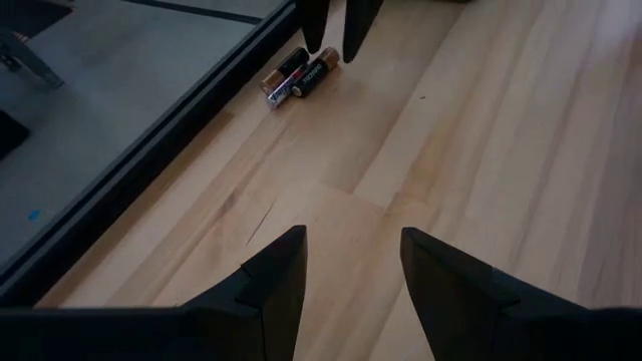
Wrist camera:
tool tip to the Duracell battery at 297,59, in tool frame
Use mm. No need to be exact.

left by 31, up by 60, forward by 176

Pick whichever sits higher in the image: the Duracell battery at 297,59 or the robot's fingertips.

the Duracell battery at 297,59

